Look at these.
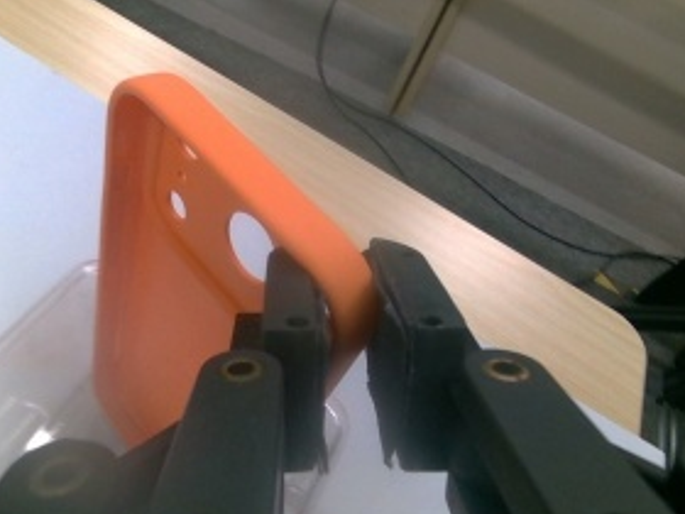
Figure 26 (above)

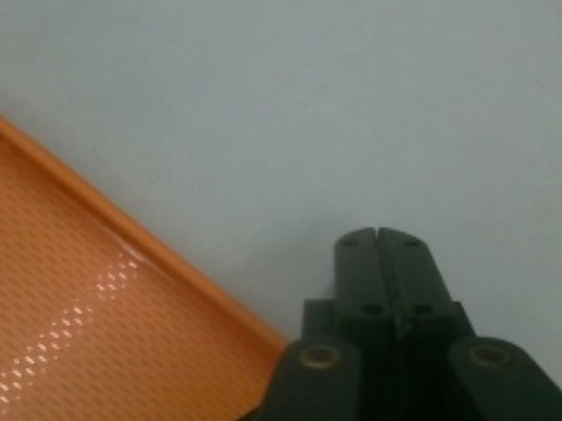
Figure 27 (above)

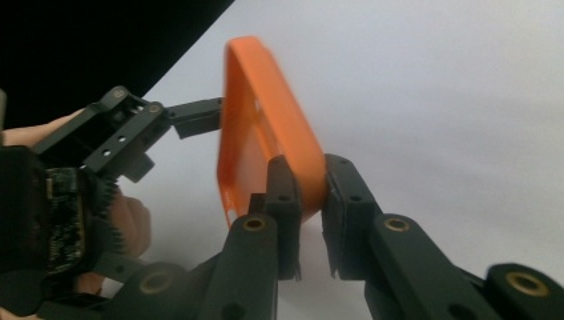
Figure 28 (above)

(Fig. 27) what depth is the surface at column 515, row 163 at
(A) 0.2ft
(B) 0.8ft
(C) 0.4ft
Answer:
(C)
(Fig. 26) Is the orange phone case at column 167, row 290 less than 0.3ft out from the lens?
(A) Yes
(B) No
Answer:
(B)
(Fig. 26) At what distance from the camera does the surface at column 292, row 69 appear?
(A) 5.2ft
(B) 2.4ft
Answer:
(A)
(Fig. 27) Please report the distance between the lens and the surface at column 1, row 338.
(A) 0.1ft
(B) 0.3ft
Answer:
(B)
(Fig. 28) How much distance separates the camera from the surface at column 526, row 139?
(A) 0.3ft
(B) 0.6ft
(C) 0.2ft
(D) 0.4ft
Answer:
(B)
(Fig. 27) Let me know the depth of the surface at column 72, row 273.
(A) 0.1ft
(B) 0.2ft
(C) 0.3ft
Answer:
(C)
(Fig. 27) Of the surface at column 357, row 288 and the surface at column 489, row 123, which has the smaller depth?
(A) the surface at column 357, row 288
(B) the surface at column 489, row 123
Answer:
(A)
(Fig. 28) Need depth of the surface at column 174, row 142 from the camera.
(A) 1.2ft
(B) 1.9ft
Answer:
(A)
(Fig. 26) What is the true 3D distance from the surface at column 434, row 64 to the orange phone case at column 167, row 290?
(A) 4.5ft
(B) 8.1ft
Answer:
(A)
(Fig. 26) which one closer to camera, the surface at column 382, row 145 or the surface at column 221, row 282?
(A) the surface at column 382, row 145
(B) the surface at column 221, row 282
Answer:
(B)
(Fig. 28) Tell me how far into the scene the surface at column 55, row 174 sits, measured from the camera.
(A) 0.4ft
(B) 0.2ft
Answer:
(A)
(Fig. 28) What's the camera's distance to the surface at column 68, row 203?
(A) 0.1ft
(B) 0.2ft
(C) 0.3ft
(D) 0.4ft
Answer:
(D)
